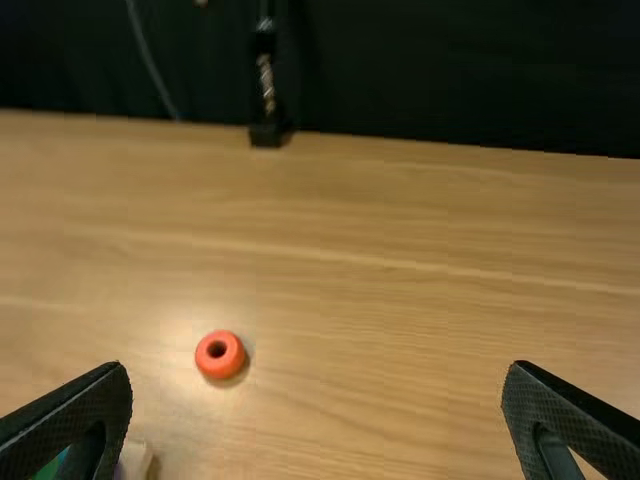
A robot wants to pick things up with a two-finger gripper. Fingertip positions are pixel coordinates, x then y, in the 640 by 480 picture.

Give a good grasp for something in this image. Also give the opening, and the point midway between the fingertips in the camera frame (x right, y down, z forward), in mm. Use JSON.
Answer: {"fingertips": [[189, 377], [253, 340]], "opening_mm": 65, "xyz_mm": [-84, 108, 356]}

